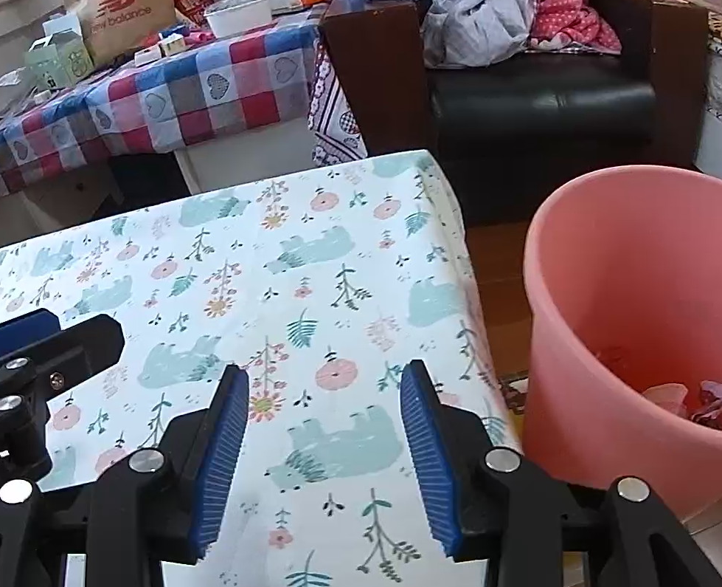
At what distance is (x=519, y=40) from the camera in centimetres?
82.8

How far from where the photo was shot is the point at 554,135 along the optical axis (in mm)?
859

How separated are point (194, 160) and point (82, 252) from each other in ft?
2.263

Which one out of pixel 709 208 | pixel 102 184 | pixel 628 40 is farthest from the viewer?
pixel 102 184

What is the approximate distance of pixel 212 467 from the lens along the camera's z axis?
0.257 ft

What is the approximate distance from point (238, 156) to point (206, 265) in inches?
29.25

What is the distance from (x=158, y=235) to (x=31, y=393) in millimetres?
301

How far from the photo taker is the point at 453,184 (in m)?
0.961

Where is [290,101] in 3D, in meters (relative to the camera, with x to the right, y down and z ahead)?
(-0.143, -0.399, 0.881)

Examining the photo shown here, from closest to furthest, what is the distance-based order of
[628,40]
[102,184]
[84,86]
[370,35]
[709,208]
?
[709,208]
[370,35]
[628,40]
[84,86]
[102,184]

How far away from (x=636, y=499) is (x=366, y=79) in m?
0.863

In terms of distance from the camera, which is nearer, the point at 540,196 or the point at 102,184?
the point at 540,196

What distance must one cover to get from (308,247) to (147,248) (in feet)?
0.491

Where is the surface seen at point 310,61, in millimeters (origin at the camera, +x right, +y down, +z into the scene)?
(-95, -463, 824)

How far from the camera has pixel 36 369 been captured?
105 millimetres

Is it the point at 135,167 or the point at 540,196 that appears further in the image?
the point at 135,167

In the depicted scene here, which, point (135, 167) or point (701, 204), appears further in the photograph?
point (135, 167)

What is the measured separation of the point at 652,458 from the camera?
0.158 meters

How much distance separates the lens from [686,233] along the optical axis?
276 millimetres

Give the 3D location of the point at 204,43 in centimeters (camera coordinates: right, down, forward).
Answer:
(-35.9, -58.1, 89.9)

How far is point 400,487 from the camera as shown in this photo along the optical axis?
0.187 metres

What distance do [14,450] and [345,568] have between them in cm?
13.7

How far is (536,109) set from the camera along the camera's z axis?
0.829 m
